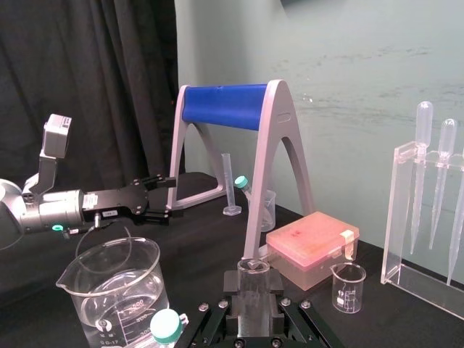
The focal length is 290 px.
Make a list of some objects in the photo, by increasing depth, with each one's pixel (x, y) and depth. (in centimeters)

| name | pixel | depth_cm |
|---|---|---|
| plastic transfer pipette | [449, 127] | 29.7 |
| plastic transfer pipette | [424, 117] | 30.8 |
| small glass beaker | [116, 287] | 31.9 |
| small glass beaker | [348, 278] | 35.7 |
| pink lidded plastic box | [304, 251] | 38.7 |
| blue and white stand | [268, 109] | 39.8 |
| tube with green cap | [241, 182] | 51.0 |
| clear graduated cylinder | [232, 209] | 63.5 |

